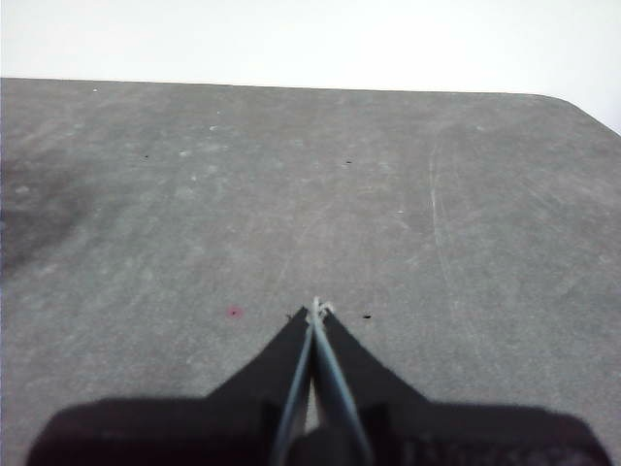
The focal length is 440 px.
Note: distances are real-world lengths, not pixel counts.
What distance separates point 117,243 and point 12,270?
0.239ft

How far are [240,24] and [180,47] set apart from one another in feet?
0.332

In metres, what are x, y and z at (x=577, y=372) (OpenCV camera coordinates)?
(0.155, 0.084, 0.263)

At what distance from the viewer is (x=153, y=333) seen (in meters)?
0.276

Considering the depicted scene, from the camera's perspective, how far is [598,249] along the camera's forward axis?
36.7 cm

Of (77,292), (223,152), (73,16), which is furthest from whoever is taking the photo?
(73,16)

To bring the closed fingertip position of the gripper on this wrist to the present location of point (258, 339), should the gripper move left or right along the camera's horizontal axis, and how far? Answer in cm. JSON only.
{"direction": "left", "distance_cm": 3.7}

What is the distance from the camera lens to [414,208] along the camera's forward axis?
0.414 metres

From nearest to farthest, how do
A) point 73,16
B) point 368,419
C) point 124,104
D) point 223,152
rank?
point 368,419
point 223,152
point 124,104
point 73,16

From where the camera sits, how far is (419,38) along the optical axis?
0.680m

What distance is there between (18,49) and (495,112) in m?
0.746

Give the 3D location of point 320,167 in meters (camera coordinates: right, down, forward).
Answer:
(0.003, -0.071, 0.479)

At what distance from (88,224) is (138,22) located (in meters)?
0.436

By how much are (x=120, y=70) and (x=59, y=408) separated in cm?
62.1

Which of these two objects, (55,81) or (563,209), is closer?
(563,209)

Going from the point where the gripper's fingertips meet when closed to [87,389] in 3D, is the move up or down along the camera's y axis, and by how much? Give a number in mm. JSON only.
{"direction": "down", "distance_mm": 61}

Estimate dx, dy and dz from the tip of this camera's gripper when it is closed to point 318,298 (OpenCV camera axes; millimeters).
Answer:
(0, 21, 172)

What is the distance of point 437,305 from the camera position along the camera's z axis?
30.5 cm

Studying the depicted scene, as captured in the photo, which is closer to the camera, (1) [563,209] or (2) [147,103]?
(1) [563,209]

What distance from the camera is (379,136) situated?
56.1cm

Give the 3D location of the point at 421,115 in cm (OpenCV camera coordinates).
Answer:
(14.9, -16.8, 63.2)

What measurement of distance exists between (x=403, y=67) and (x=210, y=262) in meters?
0.518

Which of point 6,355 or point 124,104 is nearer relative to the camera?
point 6,355

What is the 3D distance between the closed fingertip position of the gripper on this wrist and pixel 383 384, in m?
0.051

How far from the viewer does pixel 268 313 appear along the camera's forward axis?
294 millimetres

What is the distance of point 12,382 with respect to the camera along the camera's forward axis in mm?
242

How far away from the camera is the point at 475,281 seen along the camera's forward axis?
329 mm
